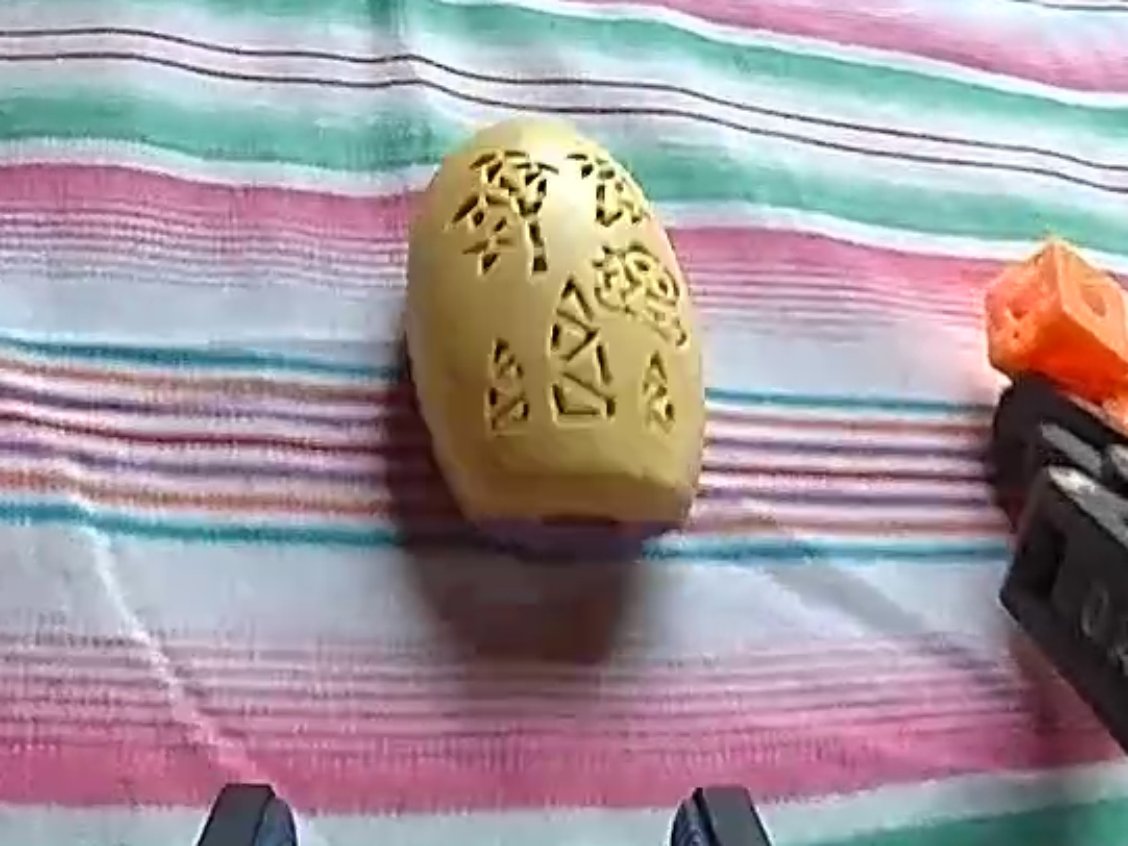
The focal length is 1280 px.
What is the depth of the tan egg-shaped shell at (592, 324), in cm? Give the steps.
Actual span ≈ 4.2 cm
Edge pixels: (407, 324), (699, 324)
Apparent span = 699 - 407 = 292 px
Distance from the camera = focal length × actual span / apparent span = 1280 × 4.2 / 292 = 18.4 cm
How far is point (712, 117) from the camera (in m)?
0.252
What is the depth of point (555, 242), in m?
0.180
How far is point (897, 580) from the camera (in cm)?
19.4
